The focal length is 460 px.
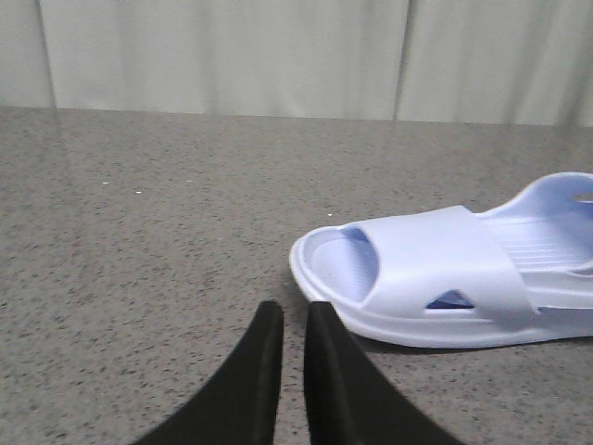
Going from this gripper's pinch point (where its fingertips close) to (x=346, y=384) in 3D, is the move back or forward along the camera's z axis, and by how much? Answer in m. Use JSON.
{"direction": "back", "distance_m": 0.039}

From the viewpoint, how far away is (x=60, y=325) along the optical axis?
0.877 ft

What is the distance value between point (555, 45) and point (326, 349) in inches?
28.07

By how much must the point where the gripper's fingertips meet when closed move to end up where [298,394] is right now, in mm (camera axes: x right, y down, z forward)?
(1, 68, 127)

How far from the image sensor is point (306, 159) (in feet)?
1.66

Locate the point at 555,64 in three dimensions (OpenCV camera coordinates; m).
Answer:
(0.373, -0.202, 0.665)

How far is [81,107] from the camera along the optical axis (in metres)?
0.56

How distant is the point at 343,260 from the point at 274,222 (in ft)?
0.35

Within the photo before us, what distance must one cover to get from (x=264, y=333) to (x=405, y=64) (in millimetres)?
579

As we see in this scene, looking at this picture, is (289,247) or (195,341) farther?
(289,247)

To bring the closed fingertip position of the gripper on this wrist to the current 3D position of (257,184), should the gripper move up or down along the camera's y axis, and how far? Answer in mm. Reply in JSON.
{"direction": "up", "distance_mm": 52}

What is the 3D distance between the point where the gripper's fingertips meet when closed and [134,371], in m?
0.17

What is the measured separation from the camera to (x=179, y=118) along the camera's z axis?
1.885 feet

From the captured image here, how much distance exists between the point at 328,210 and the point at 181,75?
0.29 m

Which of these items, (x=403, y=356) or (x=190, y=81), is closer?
(x=403, y=356)

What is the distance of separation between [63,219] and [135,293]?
0.364 ft

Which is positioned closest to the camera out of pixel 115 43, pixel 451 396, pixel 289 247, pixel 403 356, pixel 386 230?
pixel 451 396

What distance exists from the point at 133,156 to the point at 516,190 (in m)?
0.41

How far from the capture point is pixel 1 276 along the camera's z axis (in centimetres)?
29.7

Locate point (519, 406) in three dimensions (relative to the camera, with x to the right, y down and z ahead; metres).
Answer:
(0.121, 0.110, 0.252)

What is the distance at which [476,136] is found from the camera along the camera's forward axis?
633 mm

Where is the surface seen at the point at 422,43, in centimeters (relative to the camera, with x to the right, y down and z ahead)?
(16.3, -21.0, 60.0)

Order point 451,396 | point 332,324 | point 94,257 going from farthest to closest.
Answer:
point 94,257
point 451,396
point 332,324

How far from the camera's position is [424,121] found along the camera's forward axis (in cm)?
66.3

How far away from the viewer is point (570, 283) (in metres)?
0.27

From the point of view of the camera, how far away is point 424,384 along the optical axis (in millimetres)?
257

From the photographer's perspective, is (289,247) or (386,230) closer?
(386,230)
